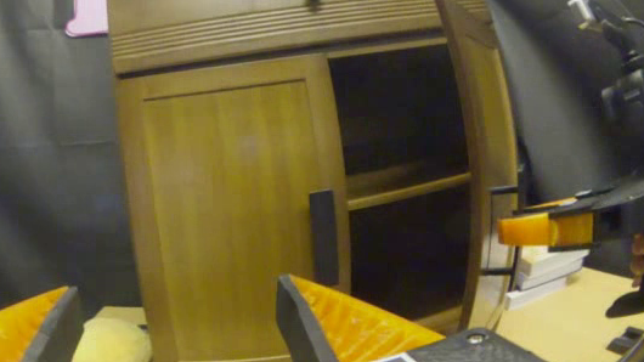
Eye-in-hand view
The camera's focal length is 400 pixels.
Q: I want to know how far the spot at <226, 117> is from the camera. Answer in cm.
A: 41.8
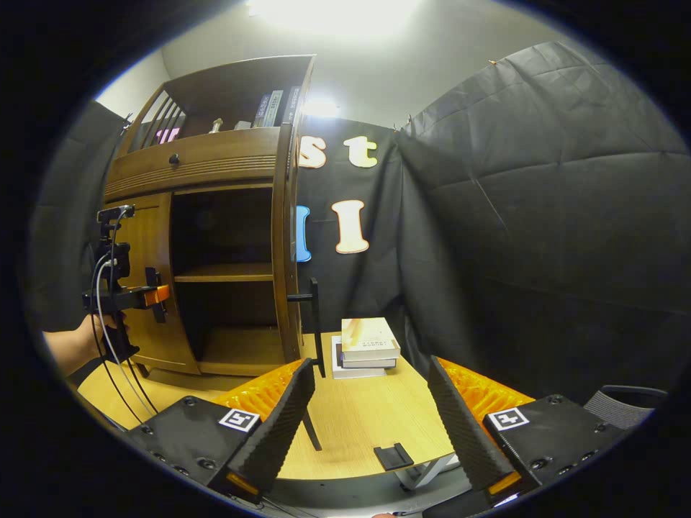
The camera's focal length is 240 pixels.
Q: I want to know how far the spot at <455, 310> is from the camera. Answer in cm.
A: 84.9
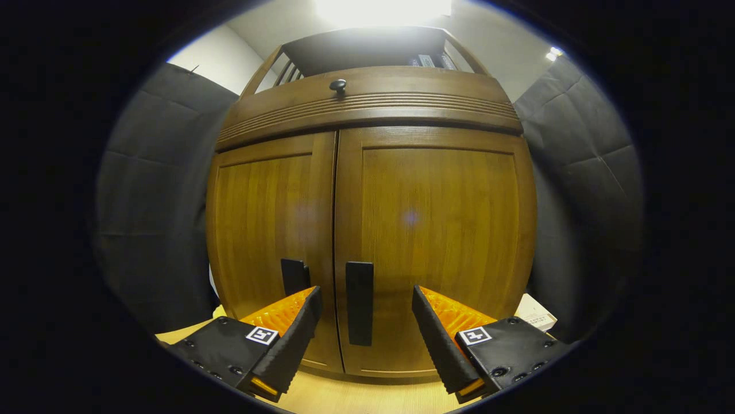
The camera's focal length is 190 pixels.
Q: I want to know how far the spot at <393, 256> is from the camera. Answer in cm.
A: 20.5
